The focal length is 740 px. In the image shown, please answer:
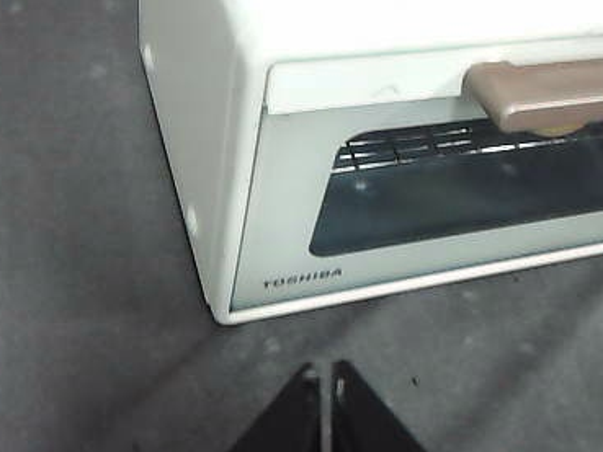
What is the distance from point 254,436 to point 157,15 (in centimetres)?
32.7

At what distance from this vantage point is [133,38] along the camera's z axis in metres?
0.523

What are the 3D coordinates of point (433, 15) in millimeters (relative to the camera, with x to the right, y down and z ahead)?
(44, -71, 246)

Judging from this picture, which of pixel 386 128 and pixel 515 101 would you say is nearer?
pixel 515 101

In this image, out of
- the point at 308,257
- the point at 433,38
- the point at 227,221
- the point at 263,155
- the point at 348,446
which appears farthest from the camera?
the point at 308,257

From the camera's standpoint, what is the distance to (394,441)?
9.1cm

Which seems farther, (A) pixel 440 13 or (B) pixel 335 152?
(B) pixel 335 152

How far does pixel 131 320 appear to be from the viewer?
391 mm

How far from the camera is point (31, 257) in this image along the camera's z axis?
0.405 meters

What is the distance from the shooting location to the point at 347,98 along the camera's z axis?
0.253 m

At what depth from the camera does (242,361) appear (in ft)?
1.270

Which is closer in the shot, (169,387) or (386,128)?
(386,128)

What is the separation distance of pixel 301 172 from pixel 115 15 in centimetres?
31.3

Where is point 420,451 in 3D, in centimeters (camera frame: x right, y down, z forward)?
(1.4, 2.6, 8.7)

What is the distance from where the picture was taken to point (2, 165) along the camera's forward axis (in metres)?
0.439

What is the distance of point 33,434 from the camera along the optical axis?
1.147 ft

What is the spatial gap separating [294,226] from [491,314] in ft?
0.549

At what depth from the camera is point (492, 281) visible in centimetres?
44.3

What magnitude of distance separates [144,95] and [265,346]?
0.649ft

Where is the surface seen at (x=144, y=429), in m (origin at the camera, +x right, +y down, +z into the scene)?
(-0.074, 0.097, 0.358)

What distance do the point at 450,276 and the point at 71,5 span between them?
33.3 centimetres

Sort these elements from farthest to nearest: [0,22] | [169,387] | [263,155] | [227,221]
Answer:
[0,22] → [169,387] → [227,221] → [263,155]

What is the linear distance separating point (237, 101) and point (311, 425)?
16.7 centimetres
